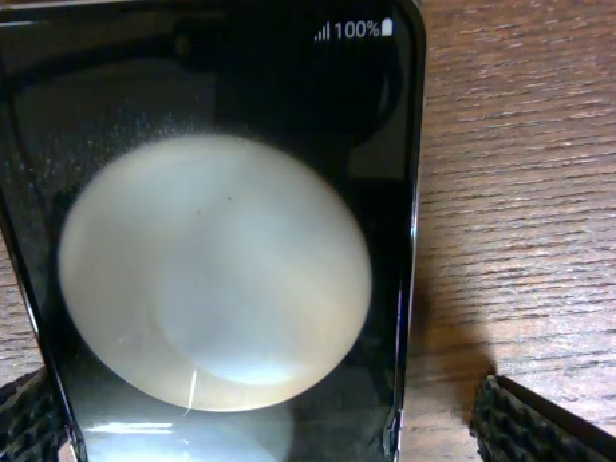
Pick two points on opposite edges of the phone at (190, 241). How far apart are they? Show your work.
Physical size ≈ 7.6 cm
Opposite edges: (6, 241), (413, 241)
Size in pixels = 413 − 6 = 407 px
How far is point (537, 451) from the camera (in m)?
0.078
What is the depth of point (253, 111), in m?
0.070
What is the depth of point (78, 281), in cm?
7.8
